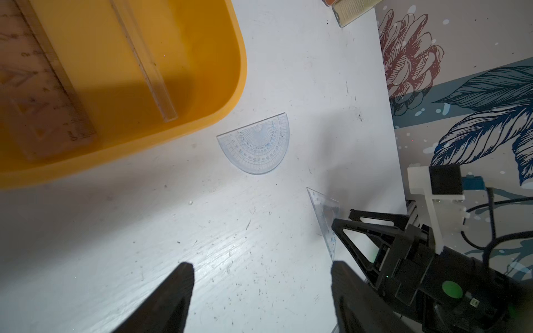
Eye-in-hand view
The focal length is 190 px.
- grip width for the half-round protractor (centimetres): 5.6
